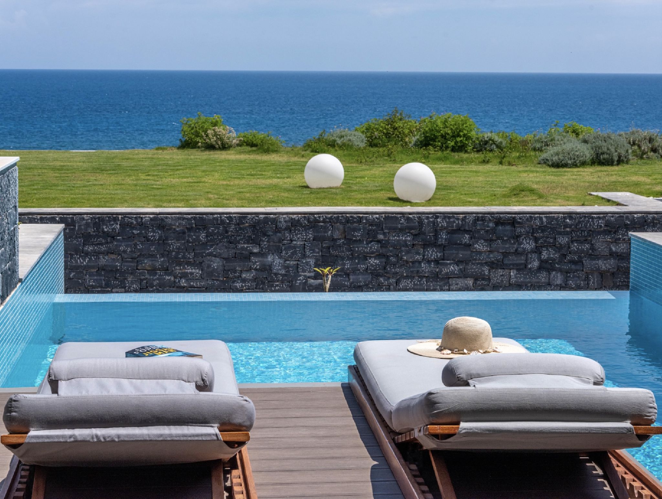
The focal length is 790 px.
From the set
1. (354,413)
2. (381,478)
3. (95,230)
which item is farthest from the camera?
(95,230)

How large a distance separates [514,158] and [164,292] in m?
9.58

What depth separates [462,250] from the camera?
10.1 metres

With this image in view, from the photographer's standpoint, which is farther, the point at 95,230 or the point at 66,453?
the point at 95,230

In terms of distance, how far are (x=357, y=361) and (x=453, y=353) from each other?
0.60 m

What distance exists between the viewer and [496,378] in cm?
350

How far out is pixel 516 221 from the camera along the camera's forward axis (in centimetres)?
1011

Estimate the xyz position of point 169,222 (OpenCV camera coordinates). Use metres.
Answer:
(-2.01, -0.34, 9.84)

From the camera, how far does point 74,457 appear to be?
3.18 meters

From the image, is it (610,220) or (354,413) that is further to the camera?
(610,220)

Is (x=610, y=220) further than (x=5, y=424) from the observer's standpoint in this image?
Yes

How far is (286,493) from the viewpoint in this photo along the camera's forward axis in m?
3.52

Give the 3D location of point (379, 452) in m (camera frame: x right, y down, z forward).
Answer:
(0.25, 1.03, 4.00)

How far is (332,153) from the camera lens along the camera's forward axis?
696 inches

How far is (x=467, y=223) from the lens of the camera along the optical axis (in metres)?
10.0

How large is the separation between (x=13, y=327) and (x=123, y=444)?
3732 millimetres

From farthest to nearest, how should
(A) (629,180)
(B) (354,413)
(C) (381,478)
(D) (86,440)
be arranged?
(A) (629,180)
(B) (354,413)
(C) (381,478)
(D) (86,440)

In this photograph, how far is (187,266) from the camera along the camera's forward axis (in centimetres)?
1001

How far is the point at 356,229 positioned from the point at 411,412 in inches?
259

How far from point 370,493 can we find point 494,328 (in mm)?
5129

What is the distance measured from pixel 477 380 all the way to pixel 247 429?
1039 mm

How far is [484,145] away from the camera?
18.6 meters

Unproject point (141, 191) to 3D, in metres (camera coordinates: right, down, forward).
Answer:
(-3.00, -0.92, 12.52)
